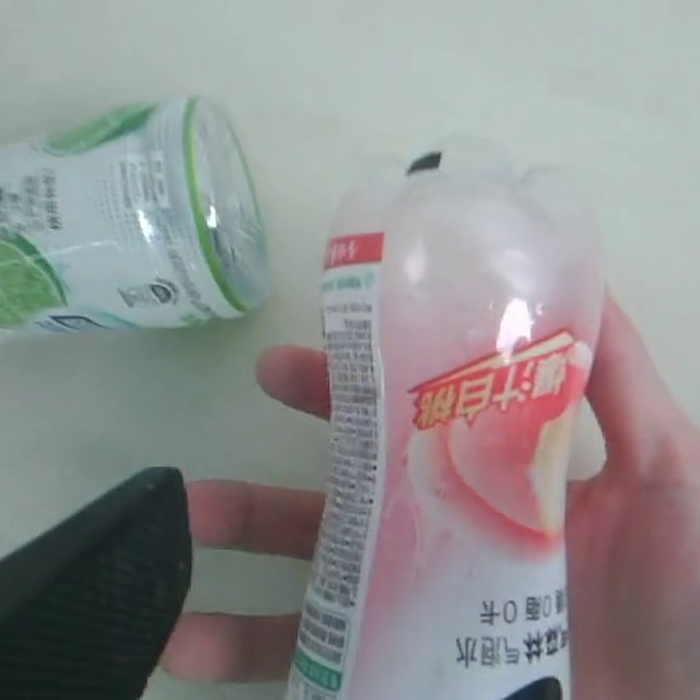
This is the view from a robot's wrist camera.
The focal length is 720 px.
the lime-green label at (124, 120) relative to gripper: left: 0.096 meters, up: 0.055 meters, forward: 0.119 meters
